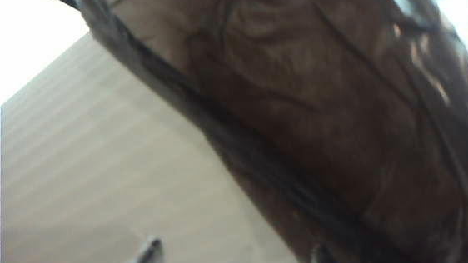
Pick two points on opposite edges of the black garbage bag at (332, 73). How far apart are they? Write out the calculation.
Actual size ~ 8.2 cm
Edge pixels: (213, 144), (438, 11)
Size in pixels = sqrt((438 - 213)**2 + (144 - 11)**2) = 261 px
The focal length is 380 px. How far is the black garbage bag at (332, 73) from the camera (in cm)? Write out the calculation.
Distance from the camera = focal length * actual size / size in pixels = 380 * 8.2 / 261 = 11.9 cm
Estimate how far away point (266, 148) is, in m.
0.128
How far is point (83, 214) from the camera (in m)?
0.167
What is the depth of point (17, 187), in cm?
18.3
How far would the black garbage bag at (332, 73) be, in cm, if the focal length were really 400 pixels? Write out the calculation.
Distance from the camera = focal length * actual size / size in pixels = 400 * 8.2 / 261 = 12.6 cm
